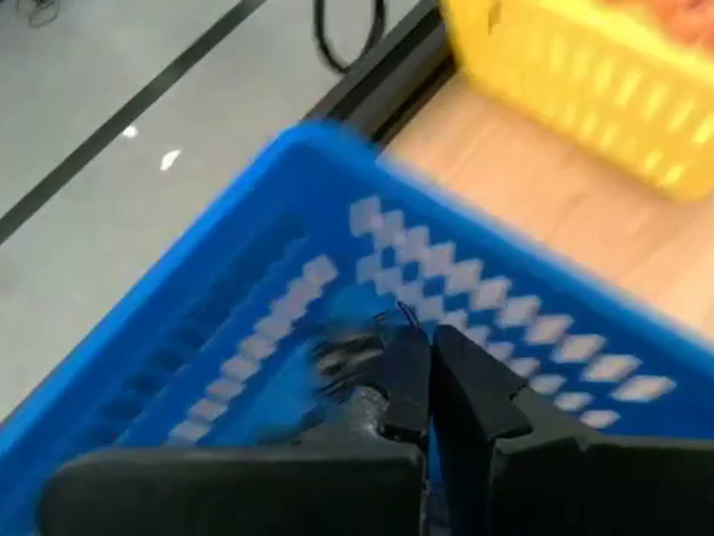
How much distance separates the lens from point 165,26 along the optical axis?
148.3 cm

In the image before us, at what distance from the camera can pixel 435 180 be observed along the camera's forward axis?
164mm

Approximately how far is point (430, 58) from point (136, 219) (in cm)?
119.1

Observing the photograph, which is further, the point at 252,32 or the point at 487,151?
the point at 252,32

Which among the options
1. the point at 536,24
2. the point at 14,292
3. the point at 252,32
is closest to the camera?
the point at 536,24

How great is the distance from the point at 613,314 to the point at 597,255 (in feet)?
0.196

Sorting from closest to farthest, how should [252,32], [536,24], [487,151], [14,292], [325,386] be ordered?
[536,24]
[325,386]
[487,151]
[14,292]
[252,32]

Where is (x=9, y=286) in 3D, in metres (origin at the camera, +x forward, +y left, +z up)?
(1.194, 0.841, -0.046)

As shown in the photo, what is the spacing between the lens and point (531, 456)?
2.04 inches

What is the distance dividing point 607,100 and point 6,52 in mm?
1964

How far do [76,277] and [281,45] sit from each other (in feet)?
2.667

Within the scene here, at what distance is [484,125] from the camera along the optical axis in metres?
0.168

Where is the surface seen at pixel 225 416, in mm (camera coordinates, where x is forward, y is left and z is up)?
(141, 38, -43)

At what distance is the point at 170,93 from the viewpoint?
1363mm

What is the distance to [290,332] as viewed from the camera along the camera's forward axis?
5.70 inches

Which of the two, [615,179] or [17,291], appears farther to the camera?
[17,291]

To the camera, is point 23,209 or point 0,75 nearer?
point 23,209

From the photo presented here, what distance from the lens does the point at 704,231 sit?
0.140m

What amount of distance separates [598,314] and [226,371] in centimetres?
9.9

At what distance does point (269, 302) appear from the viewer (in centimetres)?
13.9

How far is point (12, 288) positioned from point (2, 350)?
0.515ft

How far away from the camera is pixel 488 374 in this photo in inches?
3.03

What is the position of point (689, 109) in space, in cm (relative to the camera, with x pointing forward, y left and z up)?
(10.8, -7.7, 3.7)
